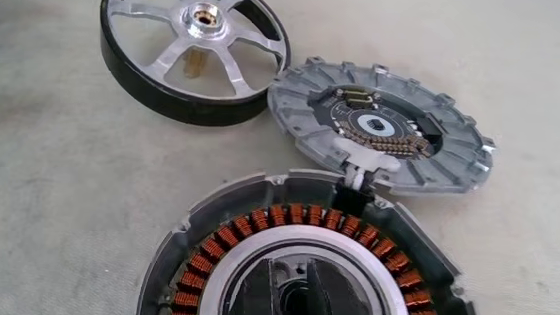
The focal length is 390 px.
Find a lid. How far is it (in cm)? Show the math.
Pixel: (359, 120)
Edges: (271, 85), (487, 176)
Apparent size = √((487 - 271)² + (176 - 85)²) = 234 px
Actual size ≈ 8.9 cm
Depth = focal length · actual size / apparent size = 390 · 8.9 / 234 = 14.8 cm
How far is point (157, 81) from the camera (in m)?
0.147
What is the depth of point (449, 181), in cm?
13.8
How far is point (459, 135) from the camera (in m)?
0.161
